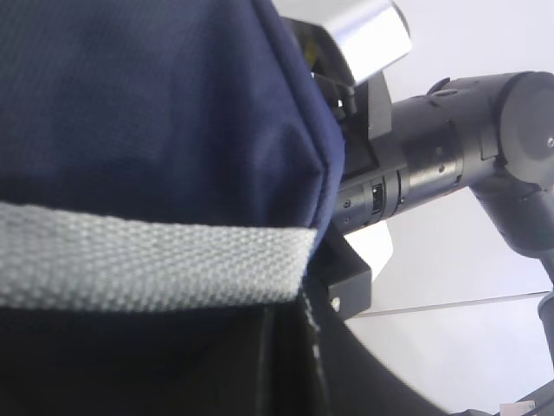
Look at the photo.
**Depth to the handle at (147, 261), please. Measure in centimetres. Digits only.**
9.2

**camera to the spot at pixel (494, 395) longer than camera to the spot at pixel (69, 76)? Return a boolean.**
True

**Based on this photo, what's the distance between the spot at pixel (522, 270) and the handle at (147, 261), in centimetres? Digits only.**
102.4

